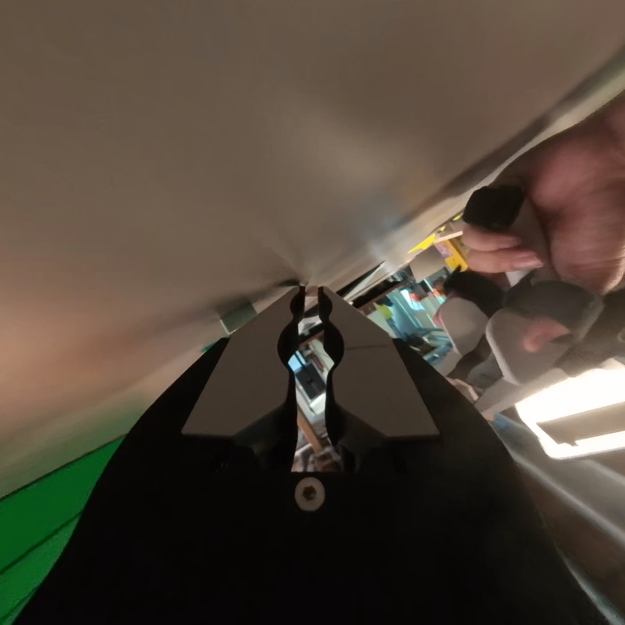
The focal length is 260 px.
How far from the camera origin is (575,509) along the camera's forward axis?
2027 millimetres

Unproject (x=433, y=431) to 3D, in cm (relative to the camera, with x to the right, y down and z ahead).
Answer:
(3.0, 2.9, 6.5)

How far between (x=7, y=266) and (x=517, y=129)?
0.602 feet

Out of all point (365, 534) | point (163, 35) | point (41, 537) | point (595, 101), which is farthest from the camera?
point (41, 537)

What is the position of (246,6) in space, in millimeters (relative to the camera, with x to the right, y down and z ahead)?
(-7, -30, 26)

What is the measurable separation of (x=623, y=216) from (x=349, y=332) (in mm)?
162

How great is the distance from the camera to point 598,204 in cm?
14.0

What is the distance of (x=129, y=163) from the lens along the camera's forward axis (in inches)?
1.31

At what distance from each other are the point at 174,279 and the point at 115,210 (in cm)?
2.9

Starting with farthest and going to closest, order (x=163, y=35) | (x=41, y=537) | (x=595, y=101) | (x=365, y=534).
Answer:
(x=41, y=537) → (x=595, y=101) → (x=365, y=534) → (x=163, y=35)

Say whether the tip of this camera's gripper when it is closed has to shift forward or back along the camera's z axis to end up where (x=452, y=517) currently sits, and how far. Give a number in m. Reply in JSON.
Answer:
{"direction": "back", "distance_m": 0.106}

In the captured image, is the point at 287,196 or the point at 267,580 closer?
the point at 267,580

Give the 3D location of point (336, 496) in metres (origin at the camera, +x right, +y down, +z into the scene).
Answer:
(0.004, 0.035, 0.050)

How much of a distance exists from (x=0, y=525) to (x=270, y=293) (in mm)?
294

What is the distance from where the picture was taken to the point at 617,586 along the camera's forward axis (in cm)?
173.5

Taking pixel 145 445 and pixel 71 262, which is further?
pixel 145 445

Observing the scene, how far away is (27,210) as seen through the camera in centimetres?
3.1

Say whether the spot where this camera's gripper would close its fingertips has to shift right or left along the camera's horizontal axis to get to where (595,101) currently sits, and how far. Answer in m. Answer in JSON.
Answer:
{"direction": "right", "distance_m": 0.173}

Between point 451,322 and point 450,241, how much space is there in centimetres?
32.2

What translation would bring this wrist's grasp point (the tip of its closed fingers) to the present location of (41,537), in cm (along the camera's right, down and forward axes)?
(-22.5, 20.1, 6.5)

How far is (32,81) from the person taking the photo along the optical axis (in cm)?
2.2

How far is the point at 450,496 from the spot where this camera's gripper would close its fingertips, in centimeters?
11.7

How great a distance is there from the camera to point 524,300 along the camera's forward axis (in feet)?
0.535

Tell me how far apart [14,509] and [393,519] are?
0.340 m

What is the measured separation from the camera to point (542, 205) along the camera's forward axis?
0.160 m

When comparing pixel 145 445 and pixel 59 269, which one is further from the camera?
pixel 145 445

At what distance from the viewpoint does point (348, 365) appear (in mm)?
84
